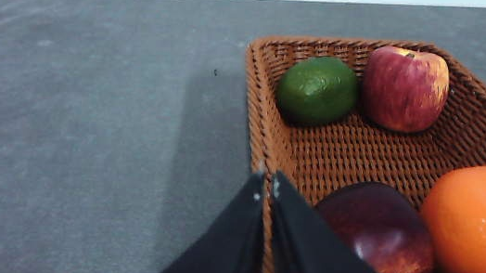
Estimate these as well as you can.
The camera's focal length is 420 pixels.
Q1. For the quickest grab of the red-yellow apple, should the gripper parked at the right or left edge of the picture be used?
A) right B) left
A1. A

Q2. If you crop this photo from the bottom edge upward, is the dark red fruit at (380, 230) the last of the two to be cut away, compared with the green fruit at (317, 91)?
A) yes B) no
A2. B

Q3. Which edge should a side-to-side scan start from, right or left, if the red-yellow apple is meant to come after the green fruit at (317, 91)?
A) right B) left
A3. B

Q4. Rejecting the object shown higher in the frame, which of the red-yellow apple or the dark red fruit at (380, 230) would be chosen?
A) the dark red fruit B) the red-yellow apple
A4. A

Q5. Suppose someone pokes the dark red fruit at (380, 230) so it slides left in the picture; does it go away from the centre or toward the centre of the frame?
A) toward the centre B) away from the centre
A5. A

Q6. Under the convention that brightness falls off with distance from the lens in a depth image, which object shows up more brightly, the red-yellow apple or the dark red fruit at (380, 230)?
A) the red-yellow apple B) the dark red fruit
A6. B

